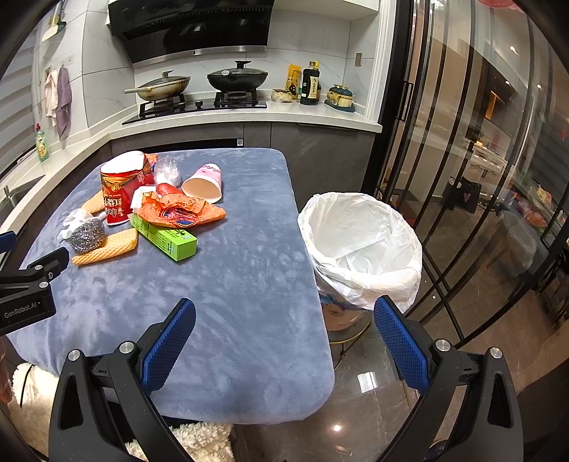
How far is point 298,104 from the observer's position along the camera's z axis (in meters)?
1.047

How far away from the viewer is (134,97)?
101.5 centimetres

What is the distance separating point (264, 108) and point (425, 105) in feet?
2.297

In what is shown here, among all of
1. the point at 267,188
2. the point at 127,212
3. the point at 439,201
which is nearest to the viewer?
the point at 127,212

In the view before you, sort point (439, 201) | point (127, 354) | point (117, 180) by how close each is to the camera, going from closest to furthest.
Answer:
1. point (127, 354)
2. point (117, 180)
3. point (439, 201)

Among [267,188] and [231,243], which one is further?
[267,188]

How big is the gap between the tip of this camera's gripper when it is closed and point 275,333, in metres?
0.141

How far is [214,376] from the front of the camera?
19.8 centimetres

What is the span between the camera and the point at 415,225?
79.4 cm

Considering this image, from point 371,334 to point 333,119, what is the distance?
1.060 m

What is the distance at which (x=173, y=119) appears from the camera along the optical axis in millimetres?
753

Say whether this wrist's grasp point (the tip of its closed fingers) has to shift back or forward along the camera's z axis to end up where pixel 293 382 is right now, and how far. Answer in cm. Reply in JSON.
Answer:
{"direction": "forward", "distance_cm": 7.7}

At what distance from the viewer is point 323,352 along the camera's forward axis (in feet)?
0.771

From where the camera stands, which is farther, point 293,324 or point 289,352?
point 293,324

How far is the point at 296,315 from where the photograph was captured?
27.0 centimetres

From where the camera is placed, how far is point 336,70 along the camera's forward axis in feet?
3.716

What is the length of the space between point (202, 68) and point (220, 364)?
5.035 feet

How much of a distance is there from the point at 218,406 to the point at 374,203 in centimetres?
48.2

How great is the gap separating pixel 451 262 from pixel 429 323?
1.006ft

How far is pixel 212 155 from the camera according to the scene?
591 millimetres

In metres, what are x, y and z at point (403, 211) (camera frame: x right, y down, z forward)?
(0.528, -0.124, 0.888)

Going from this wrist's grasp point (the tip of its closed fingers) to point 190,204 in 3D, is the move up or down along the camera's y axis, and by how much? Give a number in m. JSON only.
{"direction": "up", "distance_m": 0.095}

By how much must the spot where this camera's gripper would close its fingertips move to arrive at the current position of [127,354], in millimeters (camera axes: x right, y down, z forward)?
(-61, 7, -70)

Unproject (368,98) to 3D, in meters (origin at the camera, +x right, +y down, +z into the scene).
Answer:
(0.426, -0.723, 0.912)

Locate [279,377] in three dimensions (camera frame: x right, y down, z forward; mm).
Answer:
(-7, 153, 208)

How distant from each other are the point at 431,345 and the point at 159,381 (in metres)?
0.107
